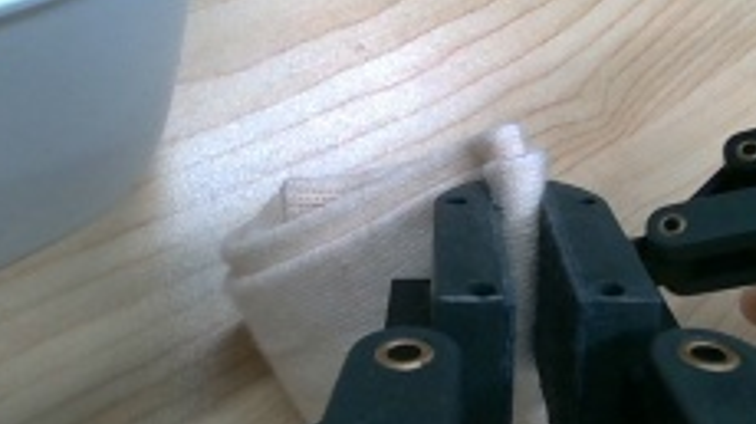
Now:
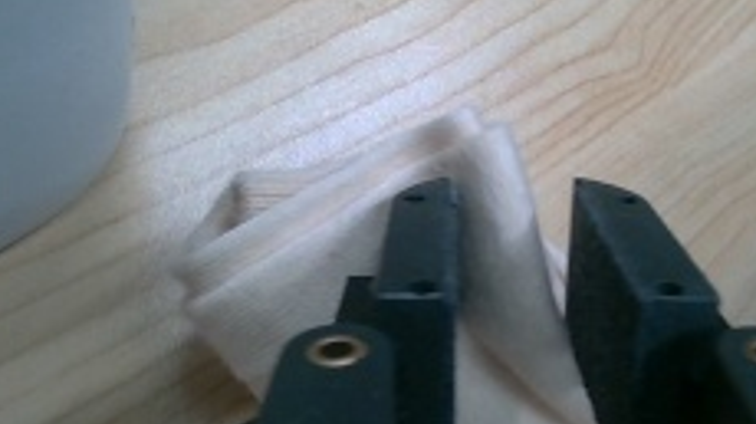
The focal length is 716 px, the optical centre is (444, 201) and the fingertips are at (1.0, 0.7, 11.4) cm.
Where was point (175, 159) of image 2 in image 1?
[197, 173]
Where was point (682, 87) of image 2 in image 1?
[636, 136]
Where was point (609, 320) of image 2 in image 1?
[558, 321]
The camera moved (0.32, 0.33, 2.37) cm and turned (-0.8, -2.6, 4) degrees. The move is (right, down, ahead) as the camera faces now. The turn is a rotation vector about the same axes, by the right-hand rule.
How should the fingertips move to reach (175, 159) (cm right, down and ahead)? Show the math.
Same point in image 1: (197, 173)
Lens distortion: small
Without the rotation = (197, 173) rotated by (0.8, 2.6, -4) degrees = (231, 179)
Shift in x = 231 - 175 = 56 px
Pixels from centre = 231 - 444 = -213 px
Depth = (focal length * move right - pixels from centre * move ahead) / shift = (716 * 0.32 - (-213) * 2.37) / 56 = (229.12 - (-504.81)) / 56 = 733.93 / 56 = 13.1 cm
Right of the camera = (x - centre x) * depth / focal length = (175 - 444) * 13.1 / 716 = -4.9 cm
Down from the camera = (y - centre y) * depth / focal length = (159 - 201) * 13.1 / 716 = -0.8 cm
From the fingertips = (right, down, depth) - fingertips = (-4.9, -0.8, 13.1) - (1.0, 0.7, 11.4) = (-5.9, -1.5, 1.7) cm
Is that point where the fingertips would close? no
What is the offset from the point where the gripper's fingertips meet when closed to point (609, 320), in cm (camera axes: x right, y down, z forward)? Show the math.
Same point in image 1: (558, 321)
Lens distortion: too large to triangulate
Depth: about 8.2 cm
Right of the camera = (x - centre x) * depth / focal length = (609 - 444) * 8.2 / 716 = 1.9 cm
Down from the camera = (y - centre y) * depth / focal length = (320 - 201) * 8.2 / 716 = 1.4 cm
From the fingertips = (right, down, depth) - fingertips = (1.9, 1.4, 8.2) - (1.0, 0.7, 11.4) = (0.9, 0.7, -3.2) cm
Is that point where the fingertips would close? maybe
